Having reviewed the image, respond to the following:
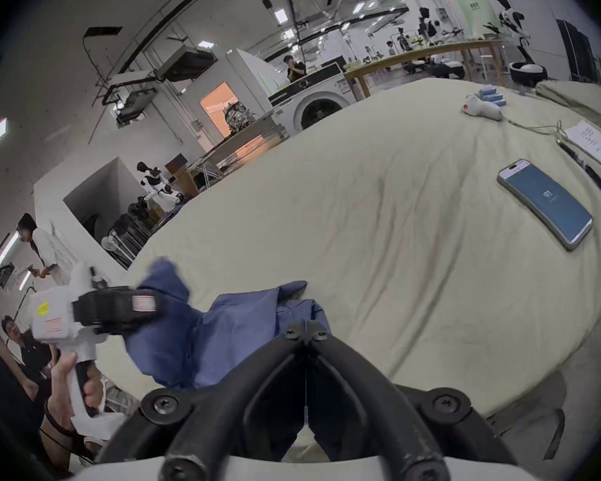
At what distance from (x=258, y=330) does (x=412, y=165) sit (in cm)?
34.9

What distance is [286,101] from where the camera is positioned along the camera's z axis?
1253mm

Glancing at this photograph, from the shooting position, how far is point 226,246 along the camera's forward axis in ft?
1.48

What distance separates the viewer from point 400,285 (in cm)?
19.2

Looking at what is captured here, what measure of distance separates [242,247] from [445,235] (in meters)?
0.36

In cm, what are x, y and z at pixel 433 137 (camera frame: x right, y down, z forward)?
(27.4, -21.0, 32.1)

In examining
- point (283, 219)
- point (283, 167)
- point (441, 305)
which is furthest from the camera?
point (283, 167)

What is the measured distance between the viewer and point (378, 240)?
24.5 cm

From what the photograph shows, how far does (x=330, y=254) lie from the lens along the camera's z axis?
0.904 ft

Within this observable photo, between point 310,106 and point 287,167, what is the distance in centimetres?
102.2

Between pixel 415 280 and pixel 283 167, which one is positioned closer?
pixel 415 280

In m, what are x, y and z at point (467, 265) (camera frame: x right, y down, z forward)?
(0.167, 0.026, 0.157)

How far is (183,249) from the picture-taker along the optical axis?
60.6 centimetres

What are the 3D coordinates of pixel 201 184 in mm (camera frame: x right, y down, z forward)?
(-2794, -1535, 5109)

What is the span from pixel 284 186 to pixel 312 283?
1.079 feet

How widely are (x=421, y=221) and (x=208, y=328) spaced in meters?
0.33

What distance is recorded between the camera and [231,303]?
0.29 meters

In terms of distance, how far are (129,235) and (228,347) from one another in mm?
5342

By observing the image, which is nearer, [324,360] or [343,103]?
[324,360]

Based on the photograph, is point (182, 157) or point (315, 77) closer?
point (315, 77)

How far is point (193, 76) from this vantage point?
4133 mm

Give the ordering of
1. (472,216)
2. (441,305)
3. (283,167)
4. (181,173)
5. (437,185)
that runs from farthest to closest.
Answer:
(181,173) → (283,167) → (437,185) → (472,216) → (441,305)

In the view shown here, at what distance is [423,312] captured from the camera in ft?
0.52
